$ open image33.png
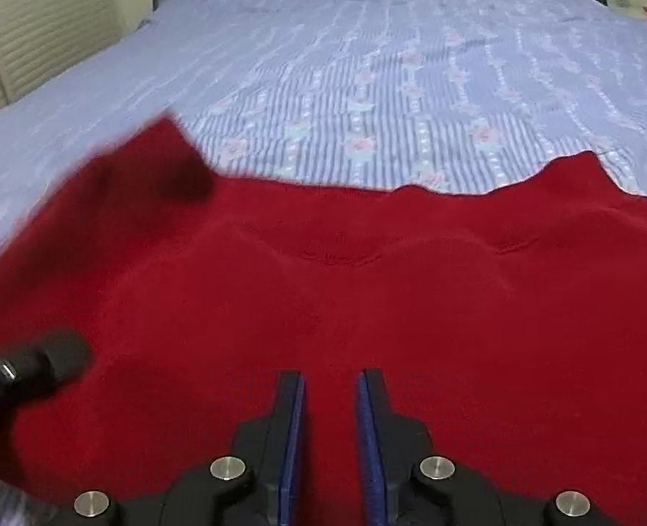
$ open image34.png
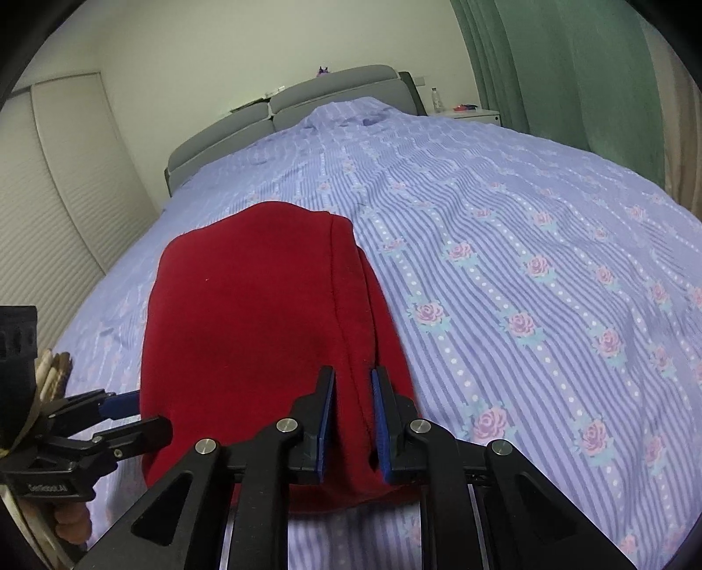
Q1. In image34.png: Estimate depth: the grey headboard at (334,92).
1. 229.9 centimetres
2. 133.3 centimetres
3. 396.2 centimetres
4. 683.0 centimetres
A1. 2. 133.3 centimetres

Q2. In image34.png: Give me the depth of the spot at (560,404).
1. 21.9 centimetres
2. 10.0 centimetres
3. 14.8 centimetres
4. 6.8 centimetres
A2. 2. 10.0 centimetres

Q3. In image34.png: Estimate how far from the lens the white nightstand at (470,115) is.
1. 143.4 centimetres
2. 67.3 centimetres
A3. 1. 143.4 centimetres

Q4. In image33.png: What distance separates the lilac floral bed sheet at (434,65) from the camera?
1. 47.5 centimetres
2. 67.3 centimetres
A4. 1. 47.5 centimetres

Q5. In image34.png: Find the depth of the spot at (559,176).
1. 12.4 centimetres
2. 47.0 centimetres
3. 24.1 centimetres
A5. 3. 24.1 centimetres

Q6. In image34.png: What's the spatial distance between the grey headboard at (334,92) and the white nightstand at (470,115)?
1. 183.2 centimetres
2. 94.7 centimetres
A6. 2. 94.7 centimetres

